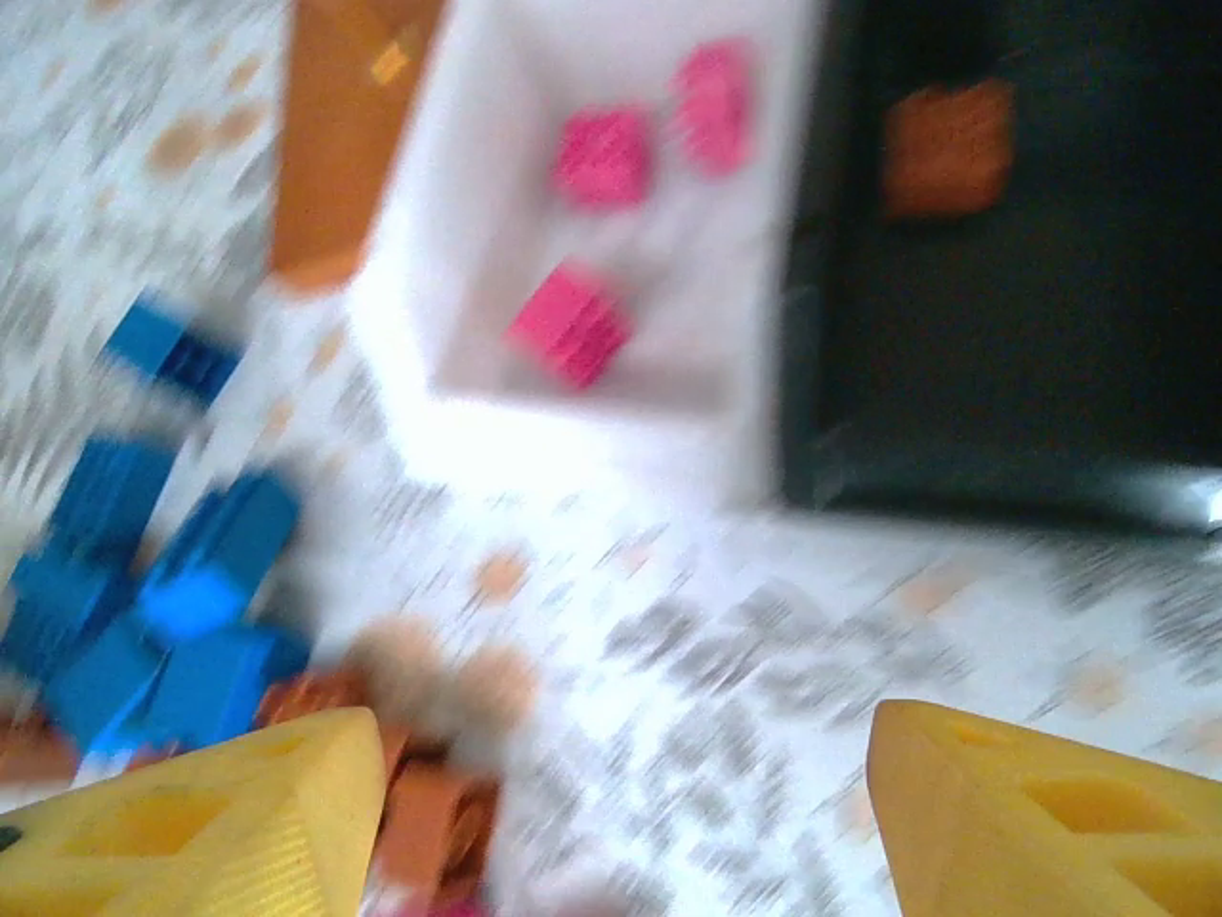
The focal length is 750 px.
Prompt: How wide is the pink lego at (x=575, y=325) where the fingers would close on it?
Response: Approx. 3.4 centimeters

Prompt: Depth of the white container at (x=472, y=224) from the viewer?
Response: Approx. 25.4 centimeters

